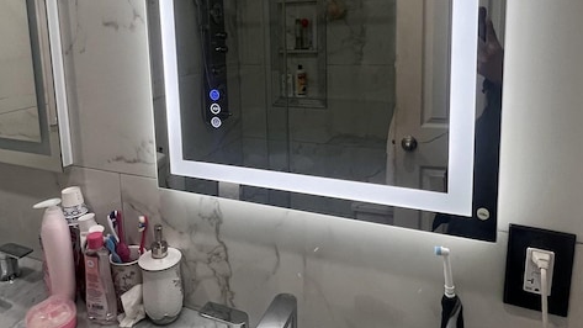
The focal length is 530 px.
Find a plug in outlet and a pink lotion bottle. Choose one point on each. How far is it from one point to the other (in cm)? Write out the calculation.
Plug in outlet: pixel (529, 271), depth ≈ 69.8 cm
Pink lotion bottle: pixel (57, 250), depth ≈ 96.5 cm
Difference across the image ≈ 73.0 cm
Depth difference = 96.5 - 69.8 = 26.7 cm
Distance = sqrt(difference across the image^2 + depth difference^2) = sqrt(73.0^2 + 26.7^2) = 77.7 cm
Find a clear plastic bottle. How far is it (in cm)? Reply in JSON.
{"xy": [99, 281], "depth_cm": 92.5}
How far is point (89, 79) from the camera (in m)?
1.02
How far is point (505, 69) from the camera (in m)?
0.69
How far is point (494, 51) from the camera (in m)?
0.69
